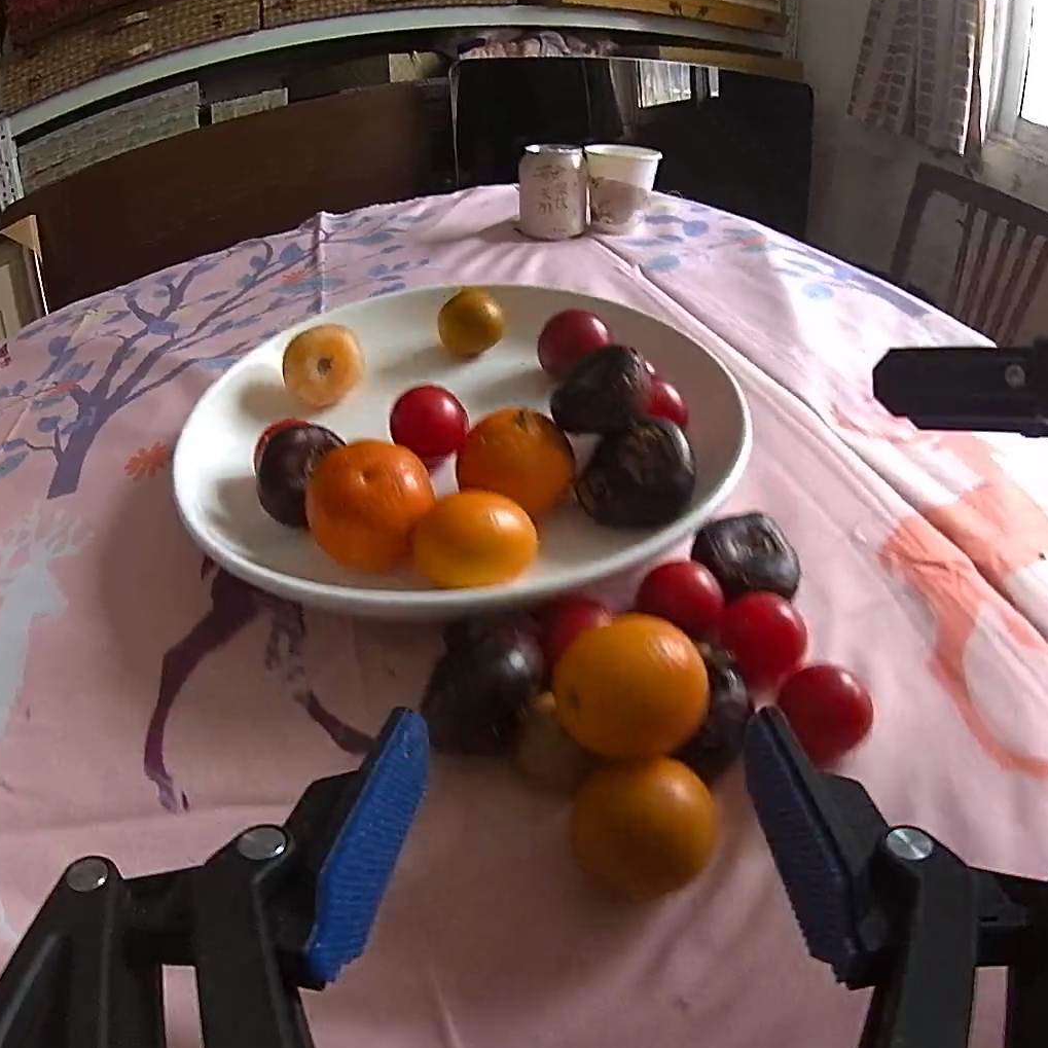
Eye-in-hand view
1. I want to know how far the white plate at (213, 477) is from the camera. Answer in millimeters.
It's 242 millimeters away.
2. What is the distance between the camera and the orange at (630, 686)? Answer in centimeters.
Estimated at 14.4 centimeters.
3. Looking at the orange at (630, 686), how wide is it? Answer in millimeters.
Around 38 millimeters across.
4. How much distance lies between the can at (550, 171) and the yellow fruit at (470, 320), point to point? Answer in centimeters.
Roughly 29.0 centimeters in a straight line.
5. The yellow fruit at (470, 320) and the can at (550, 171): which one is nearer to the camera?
Going with the yellow fruit.
